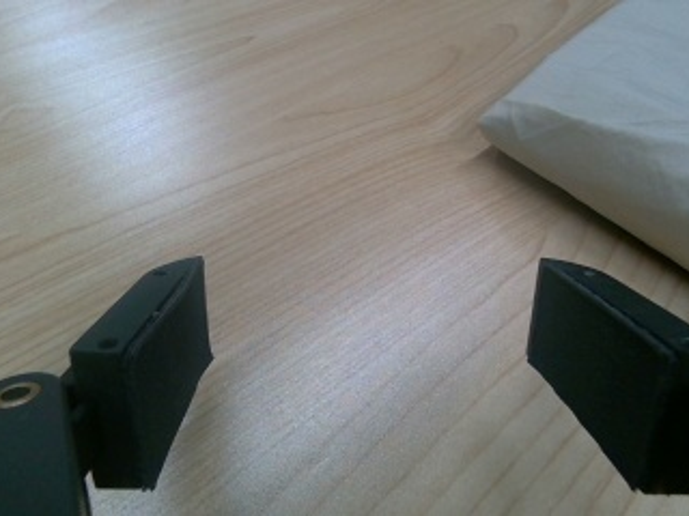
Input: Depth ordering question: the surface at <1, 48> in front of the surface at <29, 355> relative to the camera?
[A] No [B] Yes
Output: [A] No
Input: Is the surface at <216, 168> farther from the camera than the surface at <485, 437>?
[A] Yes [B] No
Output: [A] Yes
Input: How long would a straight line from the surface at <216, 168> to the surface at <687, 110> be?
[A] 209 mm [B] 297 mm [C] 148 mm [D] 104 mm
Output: [C] 148 mm
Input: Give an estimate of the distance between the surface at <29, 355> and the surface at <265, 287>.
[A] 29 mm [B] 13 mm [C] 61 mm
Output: [C] 61 mm
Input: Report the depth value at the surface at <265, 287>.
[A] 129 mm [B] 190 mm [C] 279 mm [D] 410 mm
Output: [A] 129 mm
